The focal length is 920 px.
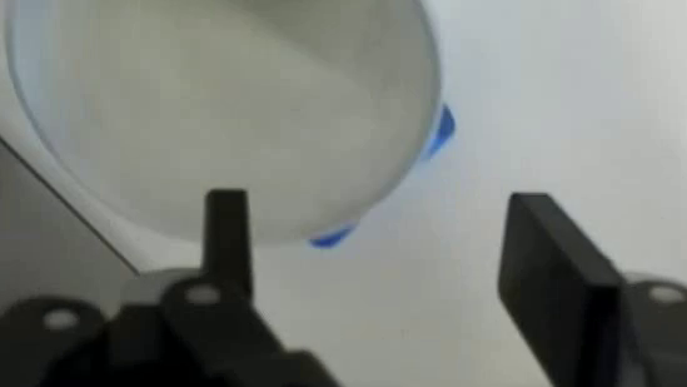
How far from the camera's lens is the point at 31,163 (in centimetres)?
32.7

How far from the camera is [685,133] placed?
0.306m

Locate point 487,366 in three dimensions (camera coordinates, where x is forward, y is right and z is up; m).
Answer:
(0.371, 0.054, -0.066)

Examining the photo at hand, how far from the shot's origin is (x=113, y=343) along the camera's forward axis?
12.0cm

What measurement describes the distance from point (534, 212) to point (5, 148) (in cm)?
21.6

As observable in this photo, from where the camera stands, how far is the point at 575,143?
1.021ft

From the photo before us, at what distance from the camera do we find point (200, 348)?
0.111 meters

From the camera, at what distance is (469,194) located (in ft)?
1.069

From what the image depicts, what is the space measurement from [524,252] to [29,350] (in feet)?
0.295

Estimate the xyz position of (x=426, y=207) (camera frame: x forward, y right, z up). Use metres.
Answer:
(0.331, 0.028, -0.005)

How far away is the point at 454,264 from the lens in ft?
1.131

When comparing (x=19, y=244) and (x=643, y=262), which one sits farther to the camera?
(x=643, y=262)

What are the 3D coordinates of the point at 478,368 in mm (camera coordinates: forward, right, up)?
(372, 51, -68)

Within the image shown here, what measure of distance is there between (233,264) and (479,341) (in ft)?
0.793

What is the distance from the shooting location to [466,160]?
31.9 cm

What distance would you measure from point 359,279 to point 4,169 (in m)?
0.137

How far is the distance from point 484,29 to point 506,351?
13.4cm

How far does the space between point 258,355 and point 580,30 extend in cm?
21.0

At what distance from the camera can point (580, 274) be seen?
0.142 meters
